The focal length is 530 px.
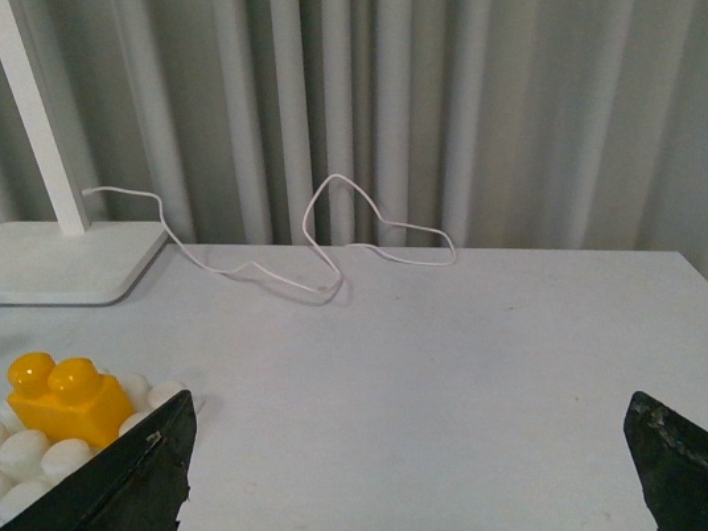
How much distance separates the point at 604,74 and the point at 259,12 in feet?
1.149

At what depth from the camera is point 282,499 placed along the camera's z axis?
313 millimetres

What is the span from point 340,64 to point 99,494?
0.519 meters

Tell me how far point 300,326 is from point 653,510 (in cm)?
39.4

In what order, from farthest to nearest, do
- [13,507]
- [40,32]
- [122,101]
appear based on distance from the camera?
[122,101]
[40,32]
[13,507]

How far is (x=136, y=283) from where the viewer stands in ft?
1.779

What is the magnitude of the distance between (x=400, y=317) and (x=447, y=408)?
120 millimetres

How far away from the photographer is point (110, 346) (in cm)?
44.9

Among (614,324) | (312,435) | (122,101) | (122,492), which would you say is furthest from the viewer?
(122,101)

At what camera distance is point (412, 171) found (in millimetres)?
607

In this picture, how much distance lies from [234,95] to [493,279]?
334 mm

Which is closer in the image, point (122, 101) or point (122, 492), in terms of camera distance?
point (122, 492)

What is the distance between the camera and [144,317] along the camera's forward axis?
487 mm

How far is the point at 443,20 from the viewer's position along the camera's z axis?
0.537 meters

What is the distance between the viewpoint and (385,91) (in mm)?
545

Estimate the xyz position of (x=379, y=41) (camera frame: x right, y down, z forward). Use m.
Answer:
(0.025, -0.221, 0.526)

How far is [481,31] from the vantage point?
512 mm

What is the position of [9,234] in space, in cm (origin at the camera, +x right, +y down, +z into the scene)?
(-40.3, -3.6, 61.5)

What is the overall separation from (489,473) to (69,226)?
0.526 meters

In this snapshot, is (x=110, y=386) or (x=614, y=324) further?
(x=614, y=324)

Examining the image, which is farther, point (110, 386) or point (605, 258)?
point (605, 258)

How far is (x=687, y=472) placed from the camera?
0.081 m

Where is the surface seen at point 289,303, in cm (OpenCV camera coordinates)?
(-6.1, 3.6, 50.6)
